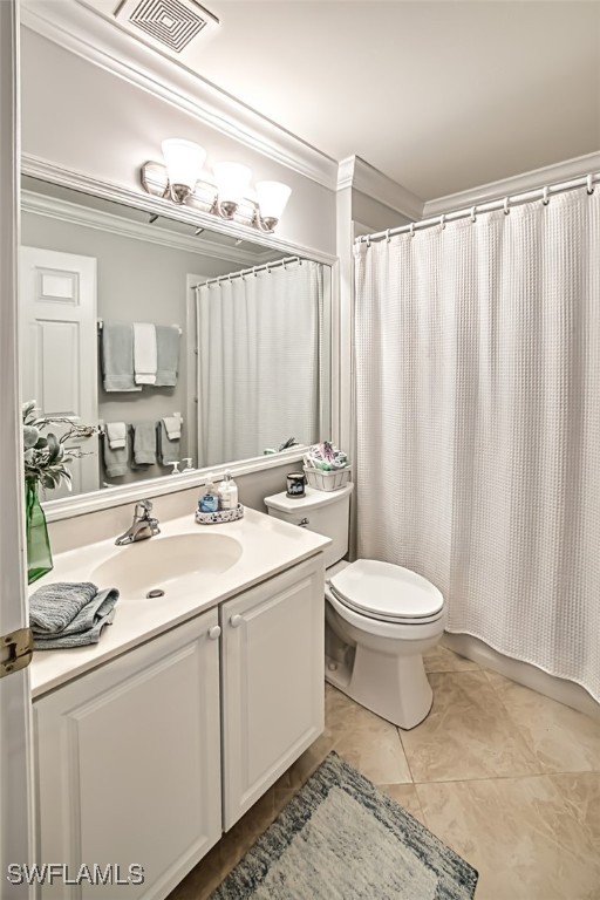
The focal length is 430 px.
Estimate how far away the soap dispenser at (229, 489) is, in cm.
160.7
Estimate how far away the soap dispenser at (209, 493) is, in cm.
158.0
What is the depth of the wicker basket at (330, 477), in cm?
202.0
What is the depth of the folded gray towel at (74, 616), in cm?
86.4
